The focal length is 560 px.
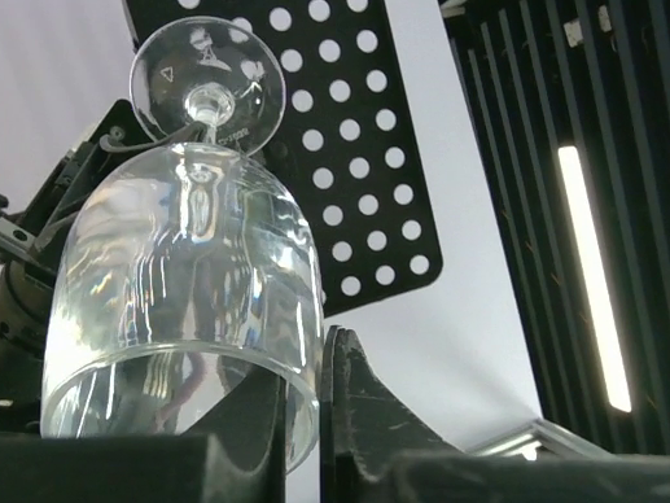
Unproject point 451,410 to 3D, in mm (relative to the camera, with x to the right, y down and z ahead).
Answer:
(201, 275, 969)

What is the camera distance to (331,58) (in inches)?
23.91

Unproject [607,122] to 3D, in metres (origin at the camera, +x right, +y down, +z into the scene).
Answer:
(0.996, -0.472, 2.095)

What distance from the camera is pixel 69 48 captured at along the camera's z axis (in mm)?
775

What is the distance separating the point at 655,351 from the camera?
7.511 ft

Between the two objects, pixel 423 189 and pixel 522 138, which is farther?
pixel 522 138

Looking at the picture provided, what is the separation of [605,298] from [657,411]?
0.515m

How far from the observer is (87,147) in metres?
0.277

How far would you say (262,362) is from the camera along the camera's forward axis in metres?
0.119

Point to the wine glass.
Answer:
(189, 280)

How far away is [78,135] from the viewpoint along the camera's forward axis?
0.783 meters

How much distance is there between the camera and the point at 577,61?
217.6cm

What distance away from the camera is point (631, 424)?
2.542 metres

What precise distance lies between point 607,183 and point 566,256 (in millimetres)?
434

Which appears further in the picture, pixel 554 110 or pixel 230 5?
pixel 554 110

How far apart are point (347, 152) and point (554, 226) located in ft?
7.238

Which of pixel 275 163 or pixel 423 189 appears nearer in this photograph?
pixel 275 163

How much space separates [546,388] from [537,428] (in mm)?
2305
